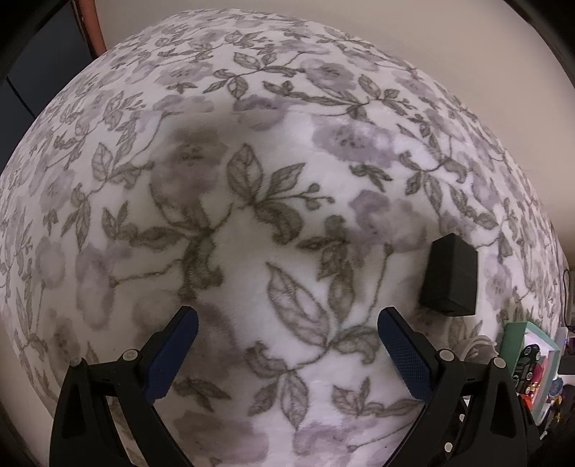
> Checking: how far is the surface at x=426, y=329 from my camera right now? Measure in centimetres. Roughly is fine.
13 cm
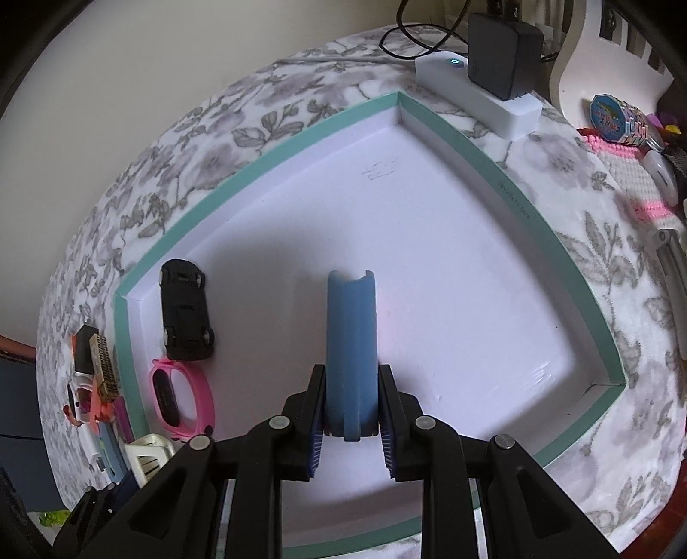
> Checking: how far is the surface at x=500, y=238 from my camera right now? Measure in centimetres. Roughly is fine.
13 cm
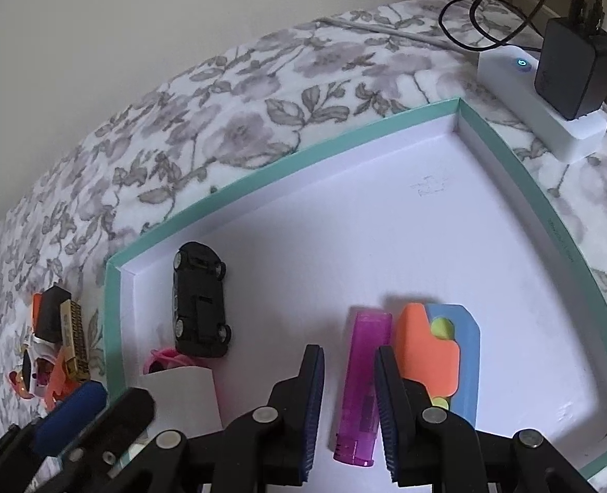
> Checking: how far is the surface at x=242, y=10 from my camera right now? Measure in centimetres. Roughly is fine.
35 cm
